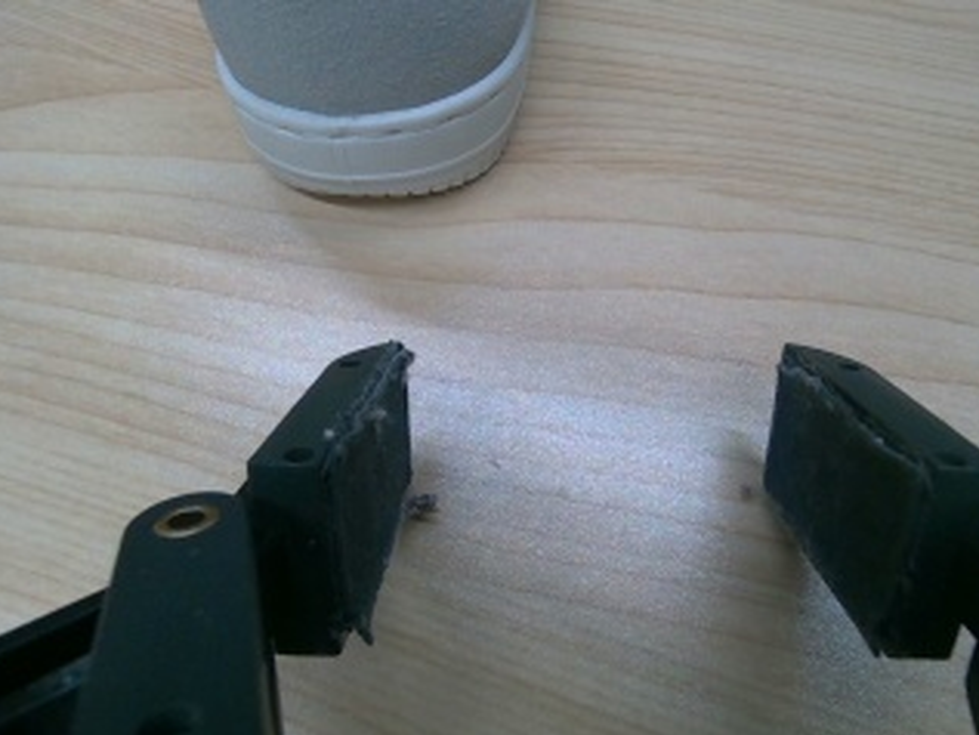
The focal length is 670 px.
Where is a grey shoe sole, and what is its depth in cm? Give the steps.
Position in the image: (415, 149)
Edge pixels: (247, 136), (519, 96)
Apparent span = √((519 - 247)² + (136 - 96)²) = 275 px
Real span ≈ 5.1 cm
Distance from the camera = focal length × real span / apparent span = 670 × 5.1 / 275 = 12.4 cm
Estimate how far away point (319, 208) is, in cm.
13.4
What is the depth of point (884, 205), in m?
0.14
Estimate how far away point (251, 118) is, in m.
0.12
